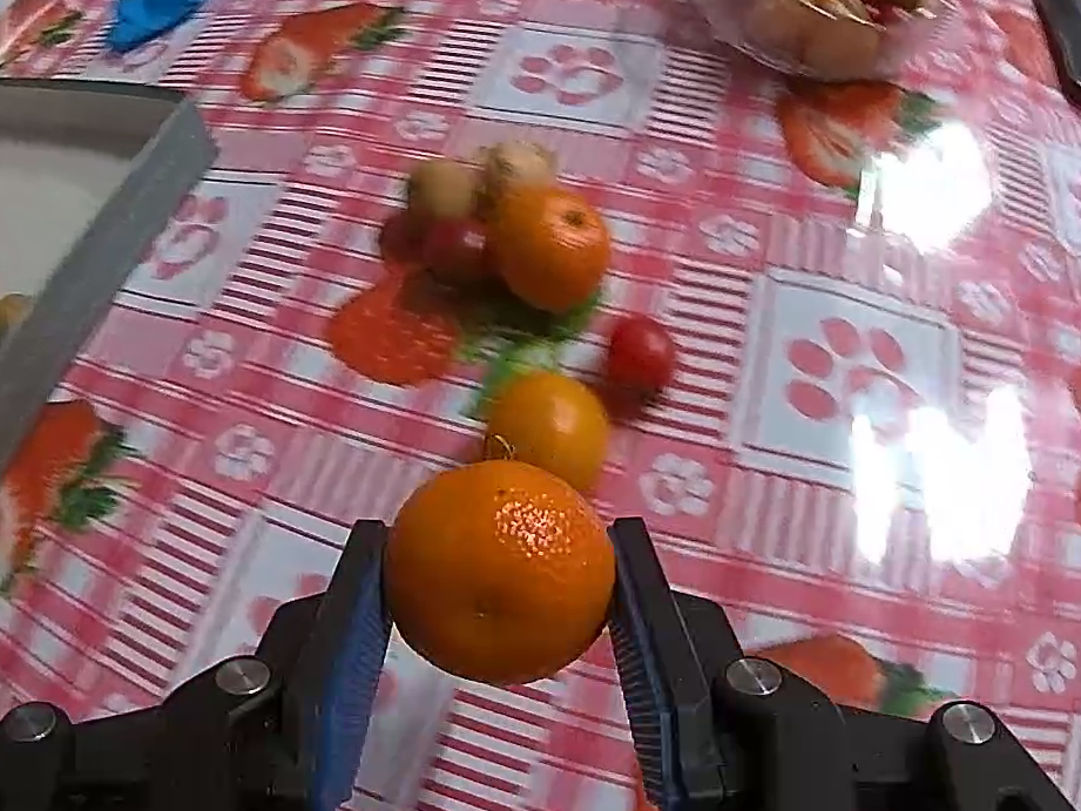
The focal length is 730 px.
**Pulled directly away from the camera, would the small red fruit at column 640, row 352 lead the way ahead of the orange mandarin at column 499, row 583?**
Yes.

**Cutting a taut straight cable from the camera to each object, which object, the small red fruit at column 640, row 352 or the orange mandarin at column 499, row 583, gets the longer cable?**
The small red fruit.

